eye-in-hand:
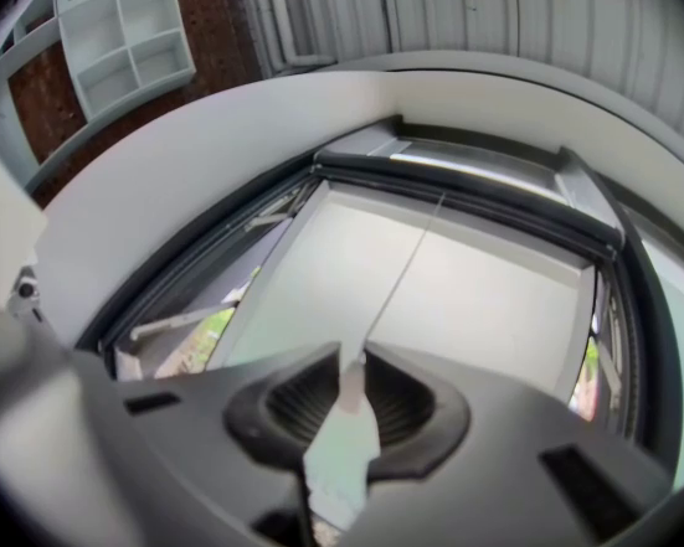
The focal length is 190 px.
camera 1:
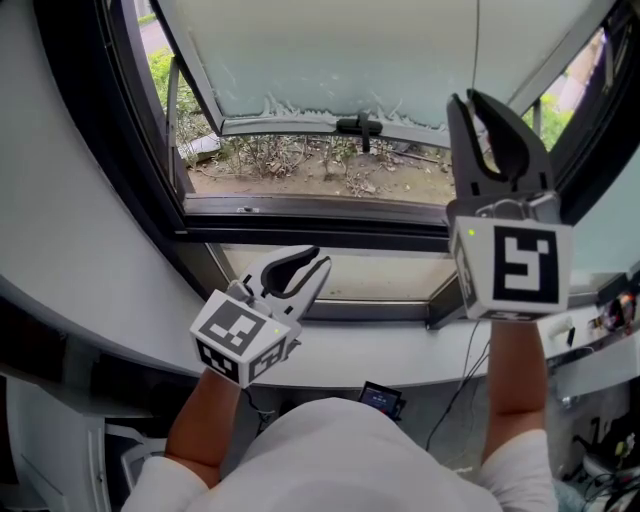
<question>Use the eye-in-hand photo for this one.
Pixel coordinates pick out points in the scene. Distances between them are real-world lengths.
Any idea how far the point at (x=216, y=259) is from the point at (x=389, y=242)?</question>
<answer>456mm</answer>
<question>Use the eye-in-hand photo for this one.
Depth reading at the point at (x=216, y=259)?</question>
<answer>442mm</answer>
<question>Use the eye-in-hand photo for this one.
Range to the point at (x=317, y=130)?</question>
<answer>539mm</answer>
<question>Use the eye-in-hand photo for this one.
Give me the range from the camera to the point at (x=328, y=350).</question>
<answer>101mm</answer>
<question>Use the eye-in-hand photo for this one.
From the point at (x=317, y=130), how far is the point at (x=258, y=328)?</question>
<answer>673mm</answer>
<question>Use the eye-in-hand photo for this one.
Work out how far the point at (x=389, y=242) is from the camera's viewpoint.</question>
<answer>468mm</answer>
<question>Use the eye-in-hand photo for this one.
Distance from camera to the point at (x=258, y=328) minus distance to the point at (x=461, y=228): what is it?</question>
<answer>117mm</answer>
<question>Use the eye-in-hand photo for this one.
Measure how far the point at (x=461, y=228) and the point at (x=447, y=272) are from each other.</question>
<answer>121mm</answer>
